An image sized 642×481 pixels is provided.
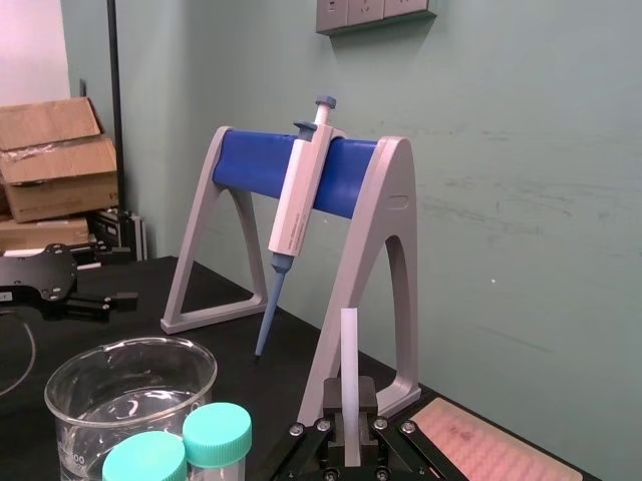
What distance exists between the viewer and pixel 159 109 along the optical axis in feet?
4.77

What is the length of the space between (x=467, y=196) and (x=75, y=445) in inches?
24.80

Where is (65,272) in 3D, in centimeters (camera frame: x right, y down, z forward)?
(-24.9, 2.4, 37.6)

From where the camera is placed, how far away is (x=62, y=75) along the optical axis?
7.293ft

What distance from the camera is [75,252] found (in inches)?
16.12

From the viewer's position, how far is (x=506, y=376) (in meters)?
0.67

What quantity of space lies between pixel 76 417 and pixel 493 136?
0.64m

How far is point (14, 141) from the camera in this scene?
4.903 ft

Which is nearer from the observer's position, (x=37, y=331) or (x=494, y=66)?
(x=37, y=331)

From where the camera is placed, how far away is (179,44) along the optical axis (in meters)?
1.30

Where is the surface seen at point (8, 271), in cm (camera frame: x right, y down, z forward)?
(-28.8, 2.2, 35.6)

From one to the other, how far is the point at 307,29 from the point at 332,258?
0.52 metres

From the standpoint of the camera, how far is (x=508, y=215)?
631 mm

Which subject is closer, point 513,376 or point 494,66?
point 494,66

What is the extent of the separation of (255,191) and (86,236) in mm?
1489

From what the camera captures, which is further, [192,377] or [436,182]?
[436,182]

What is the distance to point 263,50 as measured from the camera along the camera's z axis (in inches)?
39.44
